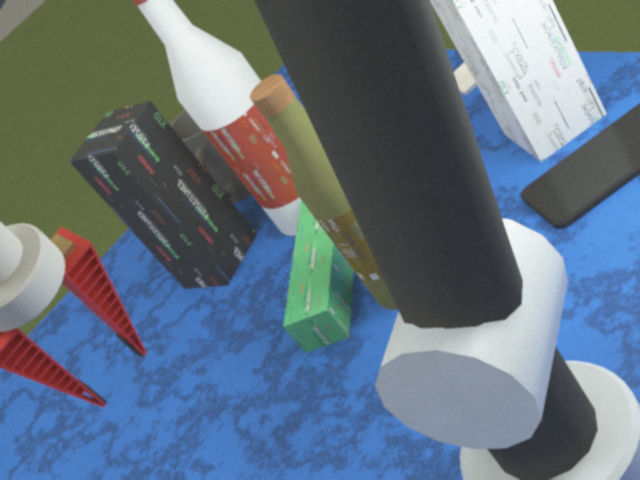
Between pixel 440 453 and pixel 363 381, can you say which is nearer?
pixel 440 453

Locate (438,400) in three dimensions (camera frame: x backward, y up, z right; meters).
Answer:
(-0.555, -0.090, 0.067)

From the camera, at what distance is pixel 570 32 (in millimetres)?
2330

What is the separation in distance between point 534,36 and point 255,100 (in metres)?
0.256

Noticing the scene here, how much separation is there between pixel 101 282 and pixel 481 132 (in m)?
0.445

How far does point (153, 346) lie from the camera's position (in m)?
1.028

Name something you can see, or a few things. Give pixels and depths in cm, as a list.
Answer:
- box [317, 288]: 87.6 cm

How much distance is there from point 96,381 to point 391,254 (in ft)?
2.033

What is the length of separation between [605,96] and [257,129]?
329 millimetres

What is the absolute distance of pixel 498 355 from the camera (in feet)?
1.707

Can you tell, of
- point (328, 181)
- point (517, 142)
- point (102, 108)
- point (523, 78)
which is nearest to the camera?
point (328, 181)

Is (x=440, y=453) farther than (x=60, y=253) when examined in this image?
Yes

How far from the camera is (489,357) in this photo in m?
0.517

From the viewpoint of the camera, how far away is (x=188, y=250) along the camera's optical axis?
1.010 meters

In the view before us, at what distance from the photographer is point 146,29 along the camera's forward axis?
159.69 inches

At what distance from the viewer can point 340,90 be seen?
1.404 feet

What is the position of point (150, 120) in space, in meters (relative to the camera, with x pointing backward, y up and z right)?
(-0.969, 0.117, -0.166)

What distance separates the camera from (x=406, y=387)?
1.822ft
